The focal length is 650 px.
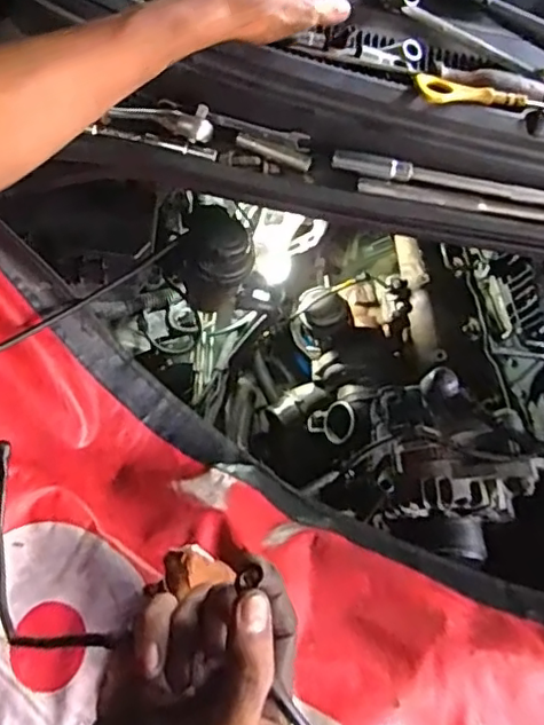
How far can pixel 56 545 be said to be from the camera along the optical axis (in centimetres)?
55.3

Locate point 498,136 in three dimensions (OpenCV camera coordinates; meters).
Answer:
(0.182, -0.189, 0.523)

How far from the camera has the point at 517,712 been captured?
22.65 inches

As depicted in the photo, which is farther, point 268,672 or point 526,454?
point 526,454

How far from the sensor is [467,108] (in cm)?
51.5

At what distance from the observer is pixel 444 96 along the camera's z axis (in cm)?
50.1

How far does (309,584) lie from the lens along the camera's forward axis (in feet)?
1.994

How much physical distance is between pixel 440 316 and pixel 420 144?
0.457 metres

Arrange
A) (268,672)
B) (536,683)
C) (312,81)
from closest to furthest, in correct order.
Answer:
(268,672) → (312,81) → (536,683)

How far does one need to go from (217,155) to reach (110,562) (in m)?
0.337

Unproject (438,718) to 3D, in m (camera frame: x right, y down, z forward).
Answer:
(0.110, 0.235, 0.557)

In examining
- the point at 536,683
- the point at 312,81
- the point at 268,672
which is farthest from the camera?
the point at 536,683

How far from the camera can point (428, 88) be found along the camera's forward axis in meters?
0.507

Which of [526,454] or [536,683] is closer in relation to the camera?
[536,683]

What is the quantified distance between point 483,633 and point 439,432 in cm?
19.9

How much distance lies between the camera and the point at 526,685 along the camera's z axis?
58.2 centimetres

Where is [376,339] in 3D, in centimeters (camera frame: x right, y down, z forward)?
(14.6, -5.2, 100.0)

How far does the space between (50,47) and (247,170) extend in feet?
0.678

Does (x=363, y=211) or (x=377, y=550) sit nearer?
(x=363, y=211)

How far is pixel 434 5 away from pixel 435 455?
44.9 cm

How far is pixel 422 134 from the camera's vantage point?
51.8 centimetres

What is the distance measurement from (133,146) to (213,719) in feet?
1.287

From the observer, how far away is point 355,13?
566 mm
